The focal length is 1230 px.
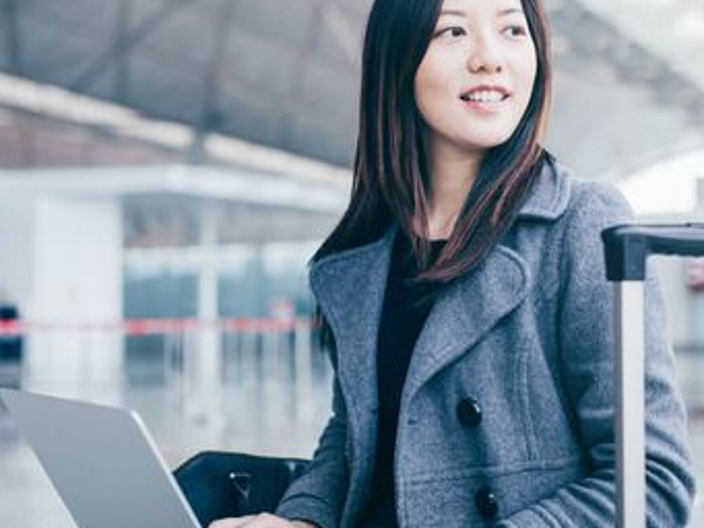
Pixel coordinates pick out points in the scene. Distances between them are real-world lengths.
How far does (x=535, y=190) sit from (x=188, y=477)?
86cm

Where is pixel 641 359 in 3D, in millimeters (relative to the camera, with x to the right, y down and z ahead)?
(380, 126, 1614)

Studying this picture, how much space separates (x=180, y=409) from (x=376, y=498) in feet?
39.6

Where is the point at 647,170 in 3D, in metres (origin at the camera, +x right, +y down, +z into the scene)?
(14.66, -4.66, 60.72)

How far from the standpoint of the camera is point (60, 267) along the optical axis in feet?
65.8

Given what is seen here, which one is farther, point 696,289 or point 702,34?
point 702,34

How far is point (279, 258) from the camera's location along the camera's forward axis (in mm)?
37599

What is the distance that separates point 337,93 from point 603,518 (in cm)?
3882

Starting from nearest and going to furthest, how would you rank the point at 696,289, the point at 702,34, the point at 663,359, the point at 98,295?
1. the point at 663,359
2. the point at 98,295
3. the point at 696,289
4. the point at 702,34

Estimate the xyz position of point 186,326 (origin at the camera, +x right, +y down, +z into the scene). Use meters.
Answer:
(-1.69, 0.64, 12.65)

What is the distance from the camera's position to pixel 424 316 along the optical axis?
205cm

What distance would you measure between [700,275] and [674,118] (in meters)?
30.4

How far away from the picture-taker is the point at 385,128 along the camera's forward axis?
210 cm

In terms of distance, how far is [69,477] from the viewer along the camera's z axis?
203 centimetres

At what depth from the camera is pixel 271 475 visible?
2.42 m

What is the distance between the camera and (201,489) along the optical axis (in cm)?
233

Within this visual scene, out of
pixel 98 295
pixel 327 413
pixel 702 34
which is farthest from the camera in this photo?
pixel 702 34

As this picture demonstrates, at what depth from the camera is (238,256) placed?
38.2 metres

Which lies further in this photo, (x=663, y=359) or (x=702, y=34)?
(x=702, y=34)

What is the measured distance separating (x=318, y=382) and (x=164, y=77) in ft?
56.6

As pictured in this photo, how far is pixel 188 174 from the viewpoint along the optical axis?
61.3ft

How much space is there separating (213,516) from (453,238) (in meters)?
0.77
